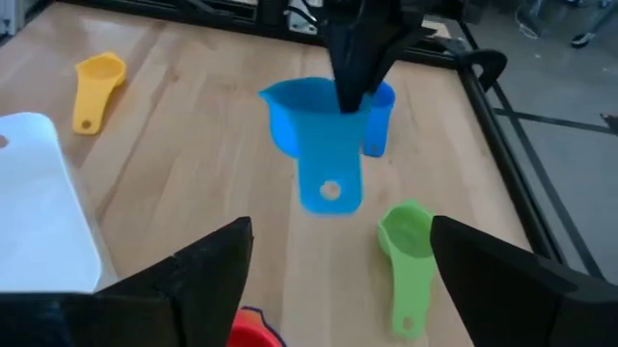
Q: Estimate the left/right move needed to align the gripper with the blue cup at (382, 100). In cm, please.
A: right 10 cm
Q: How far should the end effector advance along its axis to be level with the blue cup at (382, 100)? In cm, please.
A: about 38 cm
